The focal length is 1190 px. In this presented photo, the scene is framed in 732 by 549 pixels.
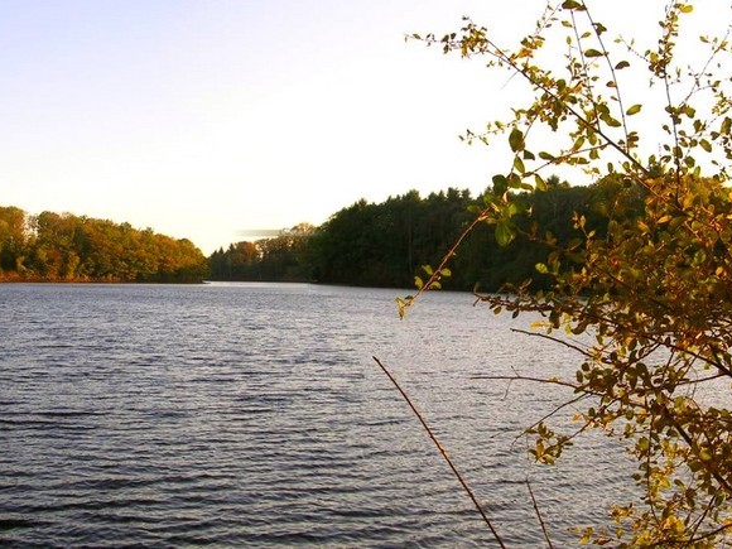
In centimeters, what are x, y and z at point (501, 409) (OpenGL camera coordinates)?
(230, -232, -2051)

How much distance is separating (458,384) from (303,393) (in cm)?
378

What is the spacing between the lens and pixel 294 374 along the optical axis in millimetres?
25780

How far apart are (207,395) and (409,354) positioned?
11.3 meters

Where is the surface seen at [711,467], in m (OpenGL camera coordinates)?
(1.18, -0.66, -4.16)

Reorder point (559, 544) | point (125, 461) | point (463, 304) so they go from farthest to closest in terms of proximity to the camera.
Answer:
point (463, 304) → point (125, 461) → point (559, 544)

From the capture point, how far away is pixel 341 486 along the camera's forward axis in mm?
14115

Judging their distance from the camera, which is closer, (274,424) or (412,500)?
(412,500)

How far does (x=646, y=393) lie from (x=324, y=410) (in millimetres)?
16294

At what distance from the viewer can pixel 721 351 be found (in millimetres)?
4017

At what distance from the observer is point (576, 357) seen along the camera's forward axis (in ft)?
101

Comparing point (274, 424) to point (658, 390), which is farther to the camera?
point (274, 424)

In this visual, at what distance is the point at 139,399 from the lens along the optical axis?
68.9 feet

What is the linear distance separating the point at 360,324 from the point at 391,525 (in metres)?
33.3

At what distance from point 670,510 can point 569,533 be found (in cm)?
757

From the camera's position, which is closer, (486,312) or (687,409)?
(687,409)

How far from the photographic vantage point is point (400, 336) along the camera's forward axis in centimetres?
3929

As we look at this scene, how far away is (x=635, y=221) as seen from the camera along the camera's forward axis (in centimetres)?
411

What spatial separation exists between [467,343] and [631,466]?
66.6 ft

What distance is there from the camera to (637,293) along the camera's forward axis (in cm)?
401

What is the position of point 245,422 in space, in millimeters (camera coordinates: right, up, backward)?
(-1909, -2318, -18545)

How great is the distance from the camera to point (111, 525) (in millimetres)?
12055

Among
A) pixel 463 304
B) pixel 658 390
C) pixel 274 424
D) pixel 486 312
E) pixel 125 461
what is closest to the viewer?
pixel 658 390
